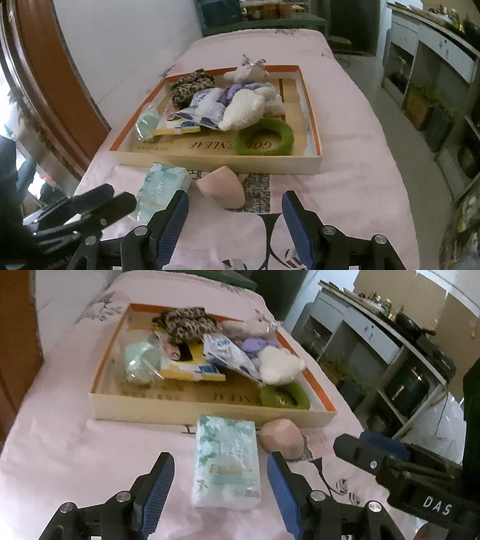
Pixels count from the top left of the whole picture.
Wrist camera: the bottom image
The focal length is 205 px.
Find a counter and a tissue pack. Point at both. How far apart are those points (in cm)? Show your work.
Counter: at (387, 330), depth ≈ 87.7 cm
Tissue pack: at (226, 464), depth ≈ 15.1 cm
Difference in the image plane ≈ 111.0 cm
Depth difference = 87.7 - 15.1 = 72.6 cm
Distance = √(difference in the image plane² + depth difference²) = √(111.0² + 72.6²) = 132.6 cm
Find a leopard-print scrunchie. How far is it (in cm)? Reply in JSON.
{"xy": [185, 323], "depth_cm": 25.3}
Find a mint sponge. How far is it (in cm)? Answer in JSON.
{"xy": [139, 360], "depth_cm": 19.2}
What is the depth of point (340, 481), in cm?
21.1
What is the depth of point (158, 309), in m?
0.317
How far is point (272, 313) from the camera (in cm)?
236.0
